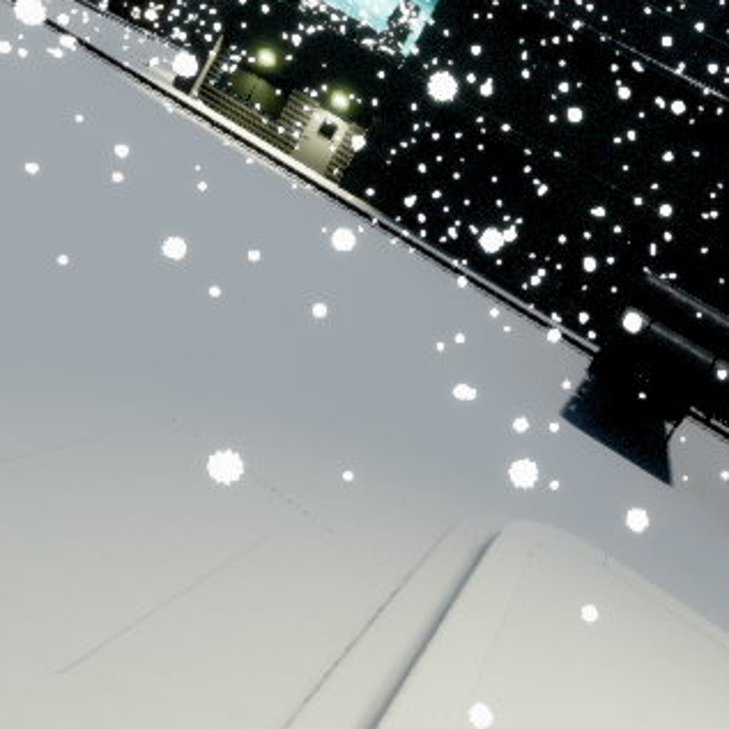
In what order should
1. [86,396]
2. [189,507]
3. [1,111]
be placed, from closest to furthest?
1. [189,507]
2. [86,396]
3. [1,111]

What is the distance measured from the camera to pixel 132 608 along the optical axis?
451 centimetres

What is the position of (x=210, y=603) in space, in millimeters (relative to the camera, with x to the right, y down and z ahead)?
(-840, 1364, 4806)

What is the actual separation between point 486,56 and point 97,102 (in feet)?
42.6

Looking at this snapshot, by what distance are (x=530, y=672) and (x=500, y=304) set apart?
59.9 feet

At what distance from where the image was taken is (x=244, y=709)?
4.23 m

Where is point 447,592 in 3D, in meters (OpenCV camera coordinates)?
(0.70, 1.73, 5.96)

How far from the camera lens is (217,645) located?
454cm

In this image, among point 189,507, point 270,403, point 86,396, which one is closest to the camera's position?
point 189,507

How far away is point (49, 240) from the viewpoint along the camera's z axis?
8.93 metres

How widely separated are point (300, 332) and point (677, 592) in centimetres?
577

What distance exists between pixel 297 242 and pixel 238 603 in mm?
11558

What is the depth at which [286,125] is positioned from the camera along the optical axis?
91.7 feet

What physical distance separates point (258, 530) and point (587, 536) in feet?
15.0

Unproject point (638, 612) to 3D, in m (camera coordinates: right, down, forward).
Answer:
(2.56, 2.27, 6.76)

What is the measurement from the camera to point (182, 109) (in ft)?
85.9

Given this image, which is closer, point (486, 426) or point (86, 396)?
point (86, 396)

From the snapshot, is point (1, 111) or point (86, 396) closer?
point (86, 396)

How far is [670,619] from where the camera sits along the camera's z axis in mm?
6959

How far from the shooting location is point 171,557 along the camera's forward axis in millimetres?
5015

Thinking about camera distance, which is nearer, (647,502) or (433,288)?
(647,502)

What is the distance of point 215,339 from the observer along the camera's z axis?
340 inches

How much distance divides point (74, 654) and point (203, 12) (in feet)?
226
